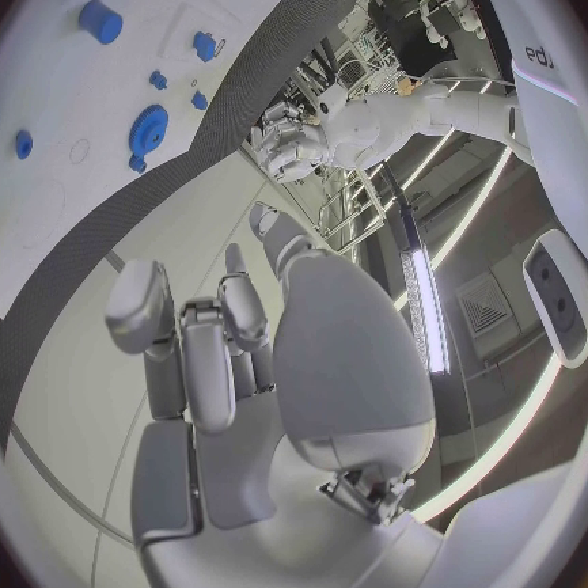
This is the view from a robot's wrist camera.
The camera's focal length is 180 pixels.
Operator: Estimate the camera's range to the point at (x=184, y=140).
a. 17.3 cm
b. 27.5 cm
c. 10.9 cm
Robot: b.
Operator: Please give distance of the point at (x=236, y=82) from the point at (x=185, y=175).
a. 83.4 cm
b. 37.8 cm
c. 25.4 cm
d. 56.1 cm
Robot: c.
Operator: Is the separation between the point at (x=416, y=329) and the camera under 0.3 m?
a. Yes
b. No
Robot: b.
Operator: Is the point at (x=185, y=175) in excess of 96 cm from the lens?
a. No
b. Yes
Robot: a.
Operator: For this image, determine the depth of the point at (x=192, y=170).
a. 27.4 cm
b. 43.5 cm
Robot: b.
